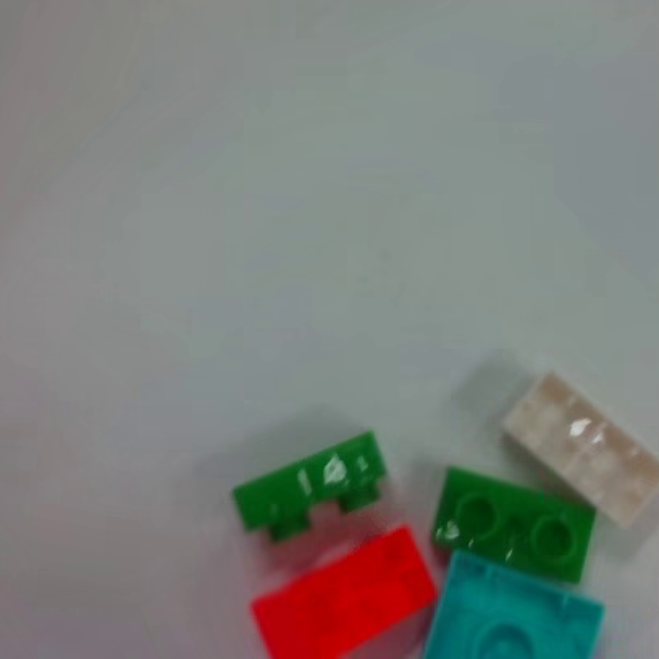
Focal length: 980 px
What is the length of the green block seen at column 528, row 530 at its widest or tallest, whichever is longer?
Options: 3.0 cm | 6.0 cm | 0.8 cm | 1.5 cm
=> 3.0 cm
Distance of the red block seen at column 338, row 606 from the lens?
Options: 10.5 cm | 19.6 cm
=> 19.6 cm
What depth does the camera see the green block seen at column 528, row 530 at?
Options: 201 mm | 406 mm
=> 201 mm
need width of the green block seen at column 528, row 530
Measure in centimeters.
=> 1.6 cm.
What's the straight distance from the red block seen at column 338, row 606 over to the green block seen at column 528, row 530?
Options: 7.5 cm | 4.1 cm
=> 4.1 cm
